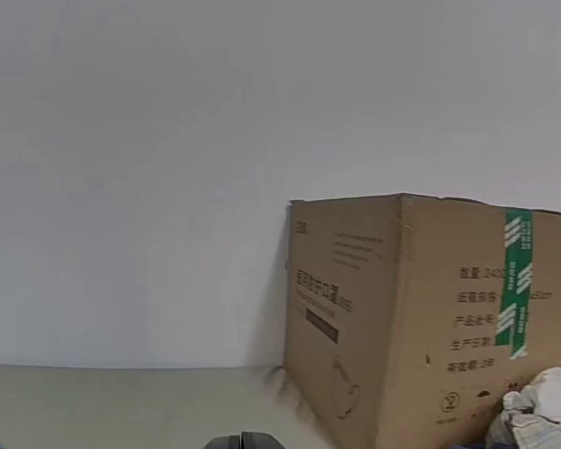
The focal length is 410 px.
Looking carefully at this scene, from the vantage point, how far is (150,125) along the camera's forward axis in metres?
1.099

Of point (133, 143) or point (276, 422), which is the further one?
point (133, 143)

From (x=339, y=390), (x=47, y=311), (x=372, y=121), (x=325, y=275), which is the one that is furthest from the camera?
(x=372, y=121)

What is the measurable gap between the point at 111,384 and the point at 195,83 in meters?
0.868

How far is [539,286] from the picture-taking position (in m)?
0.693

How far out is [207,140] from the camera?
114.2 centimetres

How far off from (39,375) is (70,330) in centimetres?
16.6

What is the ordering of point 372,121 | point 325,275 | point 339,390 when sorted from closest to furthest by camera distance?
point 339,390 → point 325,275 → point 372,121

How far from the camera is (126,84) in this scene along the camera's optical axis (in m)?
1.077

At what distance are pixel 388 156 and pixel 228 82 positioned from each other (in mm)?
551

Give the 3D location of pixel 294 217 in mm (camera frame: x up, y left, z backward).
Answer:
(20, -40, -1177)

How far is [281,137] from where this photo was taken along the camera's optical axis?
1.198 m

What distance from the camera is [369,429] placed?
2.122ft

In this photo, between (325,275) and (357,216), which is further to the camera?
(325,275)

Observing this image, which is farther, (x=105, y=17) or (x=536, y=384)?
(x=105, y=17)

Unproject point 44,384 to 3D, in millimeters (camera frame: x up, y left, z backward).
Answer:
(-406, 611, -882)

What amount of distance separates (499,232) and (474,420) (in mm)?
356

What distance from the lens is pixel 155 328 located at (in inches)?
43.89

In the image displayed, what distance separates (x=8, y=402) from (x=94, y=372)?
281 millimetres

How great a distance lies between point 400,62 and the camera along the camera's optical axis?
1.294m

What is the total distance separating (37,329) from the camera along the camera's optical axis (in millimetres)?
1018

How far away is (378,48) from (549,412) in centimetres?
115.5

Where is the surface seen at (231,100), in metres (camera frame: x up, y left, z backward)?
(0.365, 0.140, -1.156)
